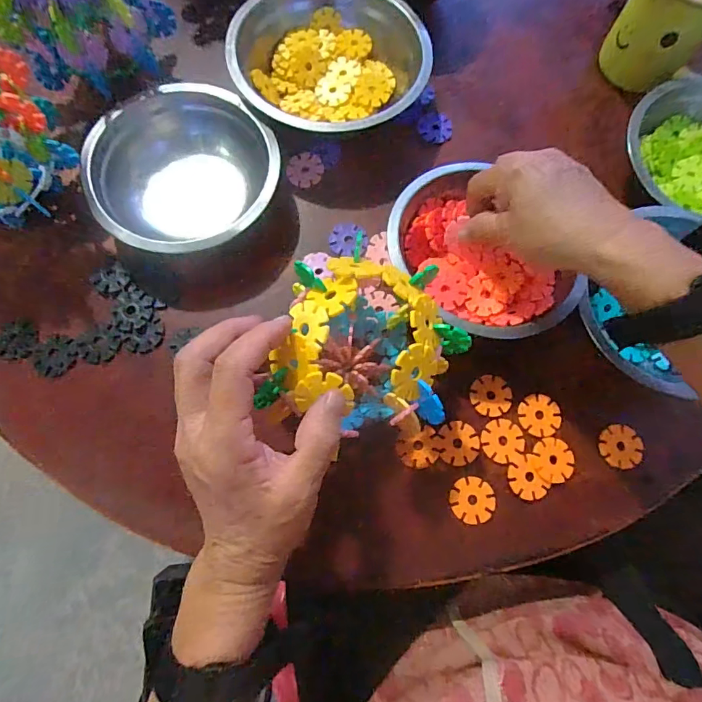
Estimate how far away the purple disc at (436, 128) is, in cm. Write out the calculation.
Edges: (417, 128), (452, 128)
Actual size ≈ 3.2 cm
Size in pixels = 452 - 417 = 35 px
Focal length ≈ 450 px
Depth = focal length × actual size / size in pixels = 450 × 3.2 / 35 = 41.1 cm
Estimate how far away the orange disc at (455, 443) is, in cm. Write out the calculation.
Edges: (458, 420), (458, 467)
Actual size ≈ 3.4 cm
Size in pixels = 467 - 420 = 47 px
Depth = focal length × actual size / size in pixels = 450 × 3.4 / 47 = 32.6 cm
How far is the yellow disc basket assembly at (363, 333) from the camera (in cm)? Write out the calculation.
Edges: (360, 230), (301, 416)
Actual size ≈ 12.5 cm
Size in pixels = √((360 - 301)² + (416 - 230)²) = 195 px
Depth = focal length × actual size / size in pixels = 450 × 12.5 / 195 = 28.8 cm
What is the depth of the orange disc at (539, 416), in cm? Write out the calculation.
Edges: (517, 416), (561, 416)
Actual size ≈ 3.3 cm
Size in pixels = 561 - 517 = 44 px
Depth = focal length × actual size / size in pixels = 450 × 3.3 / 44 = 33.8 cm
